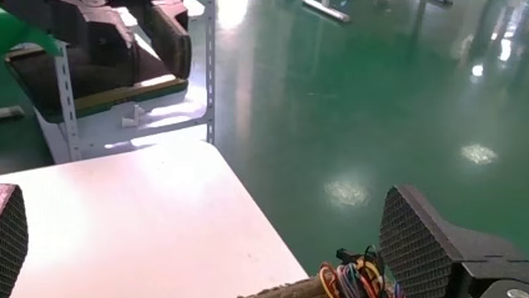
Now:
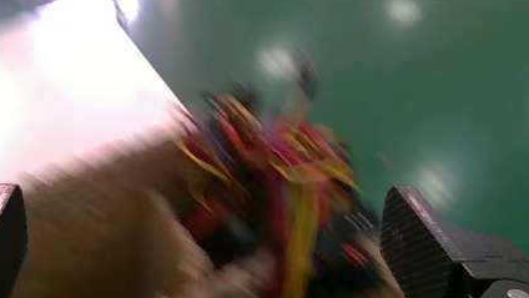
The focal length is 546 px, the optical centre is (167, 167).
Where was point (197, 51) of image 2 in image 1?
[277, 178]
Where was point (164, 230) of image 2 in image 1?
out of view
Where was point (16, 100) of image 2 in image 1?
[135, 218]
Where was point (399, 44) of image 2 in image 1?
[478, 188]
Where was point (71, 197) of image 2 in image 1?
out of view
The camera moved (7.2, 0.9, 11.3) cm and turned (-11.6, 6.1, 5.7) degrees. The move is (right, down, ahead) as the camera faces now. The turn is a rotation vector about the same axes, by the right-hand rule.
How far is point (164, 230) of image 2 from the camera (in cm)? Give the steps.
Match in image 1: out of view, so can't triangulate
Estimated depth ≈ 35.9 cm
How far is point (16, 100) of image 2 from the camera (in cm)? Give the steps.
Match in image 1: (135, 218)
Lens distortion: small
Without the rotation = (135, 218) rotated by (11.6, -6.1, -5.7) degrees = (76, 113)
Shift in x = 76 - 16 = 60 px
Pixels from centre = 76 - 167 = -91 px
Depth = (focal length * move right - pixels from centre * move ahead) / shift = (546 * 7.2 - (-91) * 11.3) / 60 = (3931.2 - (-1028.3)) / 60 = 4959.5 / 60 = 82.7 cm
